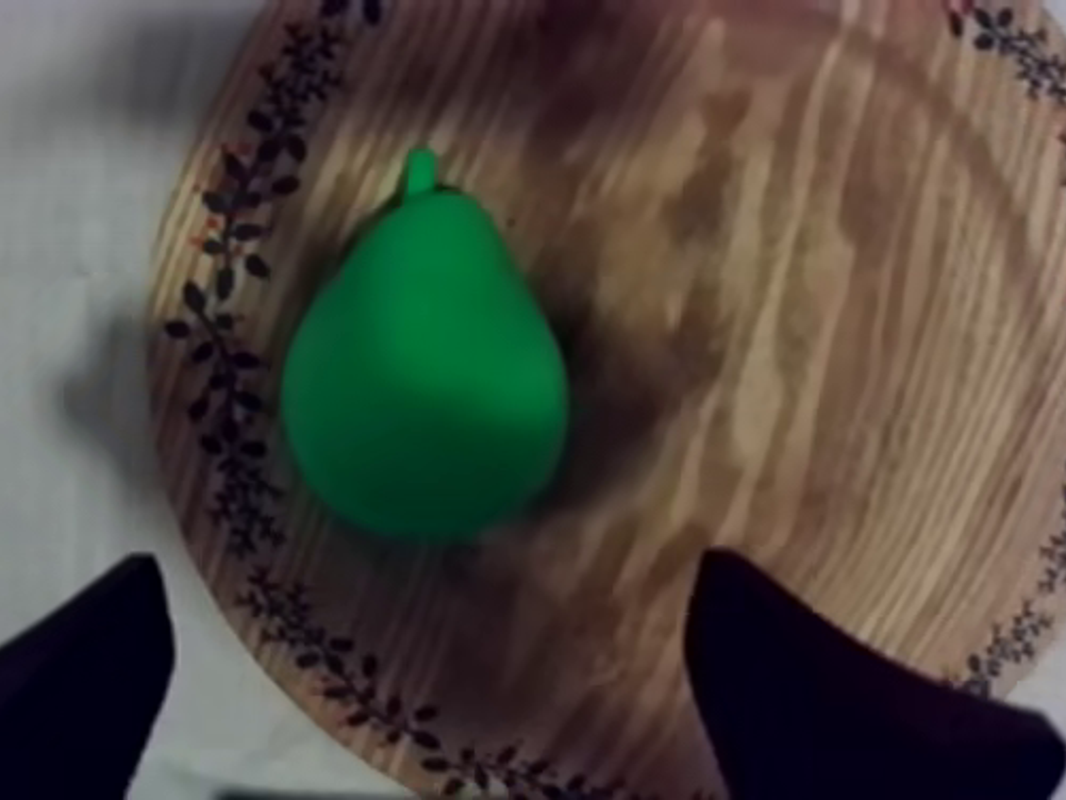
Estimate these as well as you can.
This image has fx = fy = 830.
1. Imagine someone sliding the pear over to the board at pixel (830, 341). Right or left, in the image?
right
2. Is the pear narrow enough to be grasped by fingers that can open only to 0.083 metres?
yes
